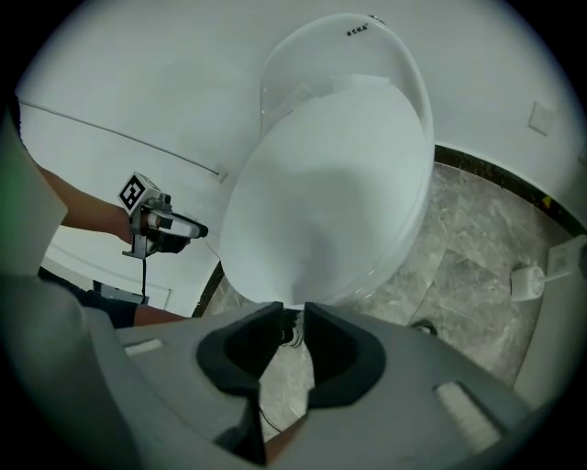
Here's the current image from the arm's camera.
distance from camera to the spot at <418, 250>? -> About 38.6 centimetres.
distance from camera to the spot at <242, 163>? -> About 77.3 centimetres.
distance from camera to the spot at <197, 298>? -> About 85.0 centimetres.
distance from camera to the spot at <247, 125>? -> About 69.1 centimetres.
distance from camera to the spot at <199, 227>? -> About 23.1 centimetres.
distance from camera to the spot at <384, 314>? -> About 37.2 centimetres.
